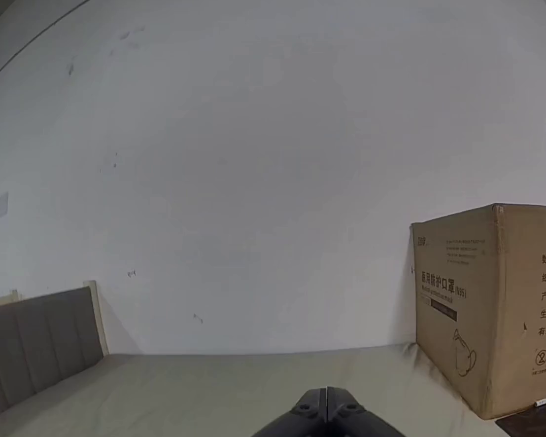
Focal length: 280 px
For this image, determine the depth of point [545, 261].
It's 39.7 cm away.

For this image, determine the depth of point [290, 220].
It's 113.3 cm away.

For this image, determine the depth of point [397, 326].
It's 100.7 cm away.

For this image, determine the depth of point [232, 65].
It's 126.7 cm away.

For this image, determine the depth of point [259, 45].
It's 125.8 cm away.

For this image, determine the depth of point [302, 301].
It's 108.8 cm away.

